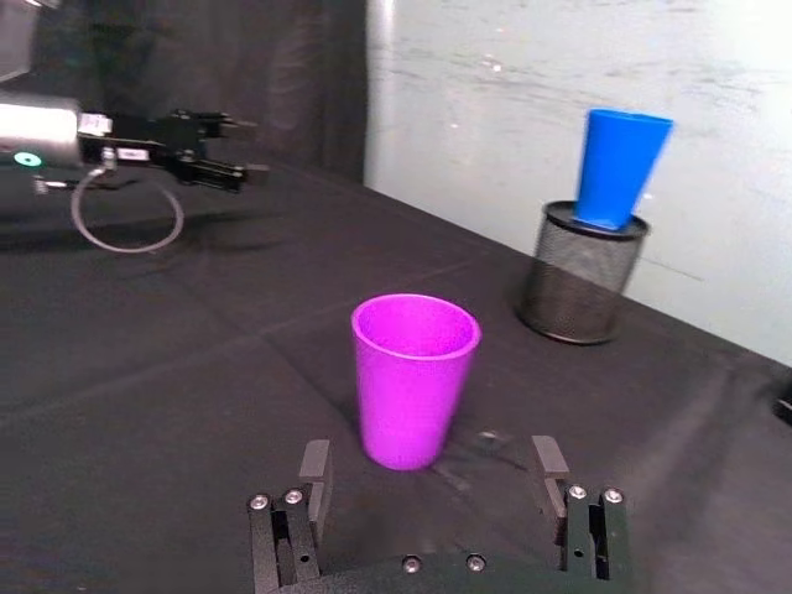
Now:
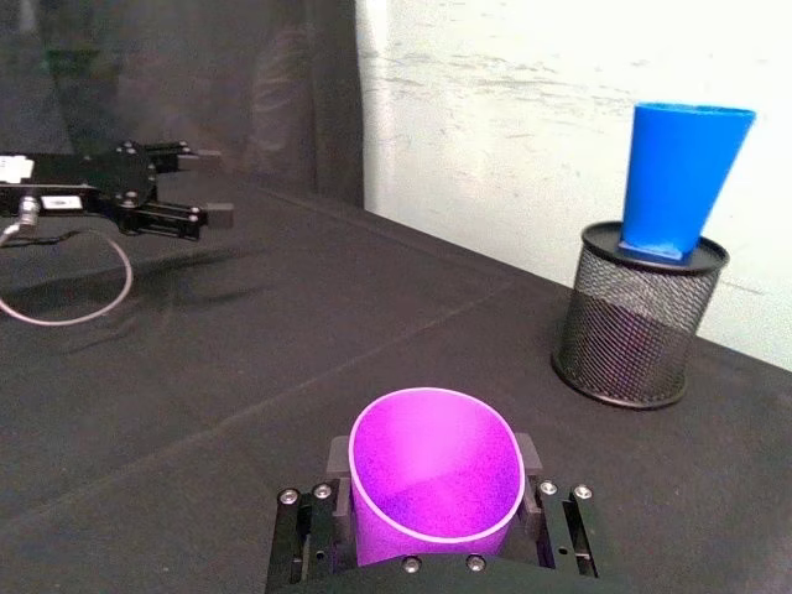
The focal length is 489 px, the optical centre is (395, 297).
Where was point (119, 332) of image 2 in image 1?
[167, 266]
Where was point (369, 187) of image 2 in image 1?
[370, 167]
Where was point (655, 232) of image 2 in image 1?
[599, 209]
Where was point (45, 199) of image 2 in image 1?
[120, 151]
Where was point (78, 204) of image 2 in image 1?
[145, 157]
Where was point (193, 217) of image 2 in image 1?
[237, 173]
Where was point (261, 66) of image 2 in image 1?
[279, 50]
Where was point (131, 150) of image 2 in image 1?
[185, 116]
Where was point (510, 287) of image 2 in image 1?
[489, 256]
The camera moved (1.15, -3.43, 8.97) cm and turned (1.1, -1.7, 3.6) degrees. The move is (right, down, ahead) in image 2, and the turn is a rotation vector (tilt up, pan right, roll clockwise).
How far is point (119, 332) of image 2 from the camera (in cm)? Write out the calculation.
In image 1: (167, 266)
Lens distortion: small
With the camera's turn undone = (167, 266) rotated by (-1.1, 1.7, -3.6) degrees = (183, 289)
Disparity in x = 183 - 119 = 64 px
Pixels from centre = 183 - 395 = -212 px
Depth = (focal length * move right - pixels from centre * move ahead) / disparity = (489 * 1.15 - (-212) * 8.97) / 64 = (562.35 - (-1901.64)) / 64 = 2463.99 / 64 = 38.5 cm
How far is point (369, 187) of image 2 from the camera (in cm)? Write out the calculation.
In image 1: (370, 167)
Lens distortion: small
With the camera's turn undone = (370, 167) rotated by (-1.1, 1.7, -3.6) degrees = (377, 179)
Disparity in x = 377 - 369 = 8 px, too small to triangulate
Depth: about 109.5 cm
